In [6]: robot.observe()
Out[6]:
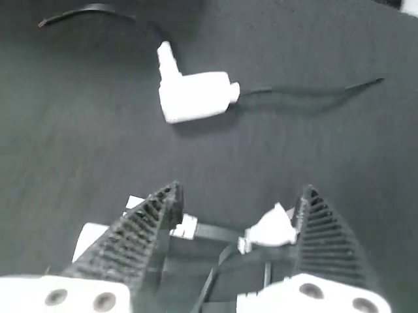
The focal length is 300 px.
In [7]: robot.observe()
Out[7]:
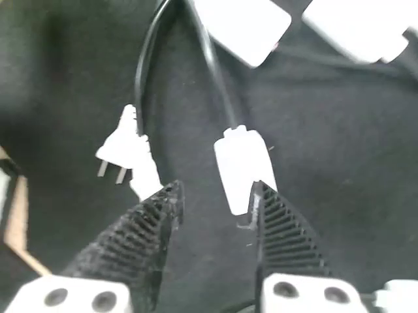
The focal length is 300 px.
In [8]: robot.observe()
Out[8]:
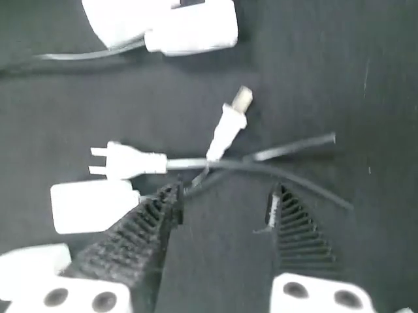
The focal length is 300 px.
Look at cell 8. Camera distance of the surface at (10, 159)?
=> 216 millimeters
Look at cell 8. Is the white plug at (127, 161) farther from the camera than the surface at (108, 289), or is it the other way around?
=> The white plug at (127, 161)
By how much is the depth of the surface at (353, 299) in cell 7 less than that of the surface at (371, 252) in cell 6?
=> 140 millimeters
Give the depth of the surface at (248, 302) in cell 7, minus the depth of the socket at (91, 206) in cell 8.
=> 42 millimeters
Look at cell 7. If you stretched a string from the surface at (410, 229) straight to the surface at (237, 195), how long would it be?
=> 135 millimeters
